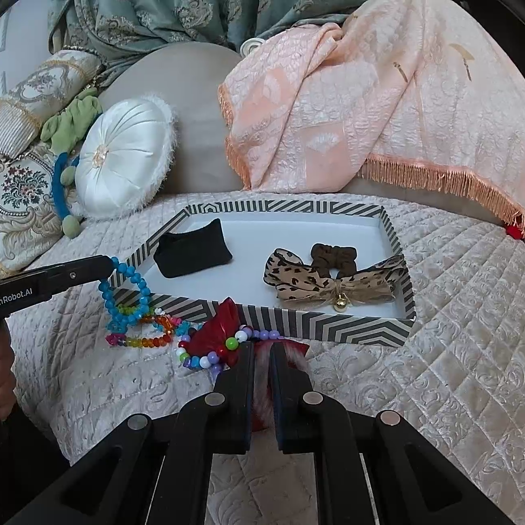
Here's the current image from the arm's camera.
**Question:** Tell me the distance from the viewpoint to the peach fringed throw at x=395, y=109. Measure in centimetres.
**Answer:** About 31.3 centimetres

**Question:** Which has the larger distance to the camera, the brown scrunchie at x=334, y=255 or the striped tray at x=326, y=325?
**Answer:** The brown scrunchie

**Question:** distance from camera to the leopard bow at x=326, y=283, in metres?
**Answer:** About 0.229 metres

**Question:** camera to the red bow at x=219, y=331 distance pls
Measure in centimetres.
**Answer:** About 19.1 centimetres

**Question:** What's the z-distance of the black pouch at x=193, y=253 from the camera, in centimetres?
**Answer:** About 29.5 centimetres

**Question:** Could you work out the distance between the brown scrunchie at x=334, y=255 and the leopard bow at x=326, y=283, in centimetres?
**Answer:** About 4.8 centimetres

